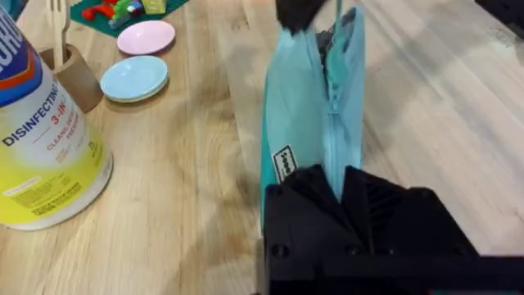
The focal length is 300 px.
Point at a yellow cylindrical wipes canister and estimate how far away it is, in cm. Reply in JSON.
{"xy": [37, 139], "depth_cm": 20.5}
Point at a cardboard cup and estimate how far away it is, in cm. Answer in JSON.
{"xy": [72, 72], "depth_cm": 31.1}
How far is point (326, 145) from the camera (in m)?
0.185
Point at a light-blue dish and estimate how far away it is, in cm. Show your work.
Location: (135, 78)
Edge pixels: (100, 89), (167, 69)
Span in pixels = √((167 - 100)² + (89 - 69)²) = 70 px
Real span ≈ 7.8 cm
Depth = focal length × real span / span in pixels = 300 × 7.8 / 70 = 33.4 cm
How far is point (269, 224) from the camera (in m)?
0.140
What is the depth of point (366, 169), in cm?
27.8
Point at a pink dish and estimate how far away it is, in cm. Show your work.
Location: (146, 37)
Edge pixels: (117, 40), (175, 35)
Span in pixels = √((175 - 117)² + (40 - 35)²) = 58 px
Real span ≈ 8.0 cm
Depth = focal length × real span / span in pixels = 300 × 8.0 / 58 = 41.4 cm
